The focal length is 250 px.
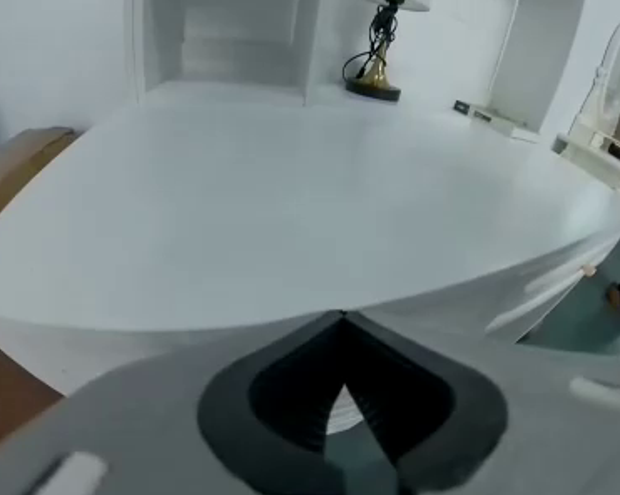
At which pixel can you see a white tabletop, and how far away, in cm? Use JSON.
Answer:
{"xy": [301, 208], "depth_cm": 17.9}

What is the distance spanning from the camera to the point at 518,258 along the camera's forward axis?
160 millimetres

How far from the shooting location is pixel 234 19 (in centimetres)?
40.9

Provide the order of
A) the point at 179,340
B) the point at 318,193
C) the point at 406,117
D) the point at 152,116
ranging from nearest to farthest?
1. the point at 179,340
2. the point at 318,193
3. the point at 152,116
4. the point at 406,117

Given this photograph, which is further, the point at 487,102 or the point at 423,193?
the point at 487,102

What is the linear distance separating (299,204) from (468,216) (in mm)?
147

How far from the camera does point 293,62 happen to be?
460 mm

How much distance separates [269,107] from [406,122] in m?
0.25

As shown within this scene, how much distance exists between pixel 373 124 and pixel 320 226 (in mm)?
279

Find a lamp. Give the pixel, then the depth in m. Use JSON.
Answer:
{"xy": [388, 7], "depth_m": 0.345}

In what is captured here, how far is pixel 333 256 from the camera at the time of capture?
149mm

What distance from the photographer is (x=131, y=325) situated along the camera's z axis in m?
0.10

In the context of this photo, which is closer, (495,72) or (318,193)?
(318,193)

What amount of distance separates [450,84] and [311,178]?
28.83 inches

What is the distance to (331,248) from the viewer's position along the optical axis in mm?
154

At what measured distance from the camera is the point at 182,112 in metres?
0.29

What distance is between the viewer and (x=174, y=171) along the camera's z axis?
0.19m

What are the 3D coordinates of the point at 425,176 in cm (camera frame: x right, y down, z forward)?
(12.3, -7.3, 24.4)

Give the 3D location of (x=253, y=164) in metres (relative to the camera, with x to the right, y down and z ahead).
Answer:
(-0.052, -0.072, 0.215)
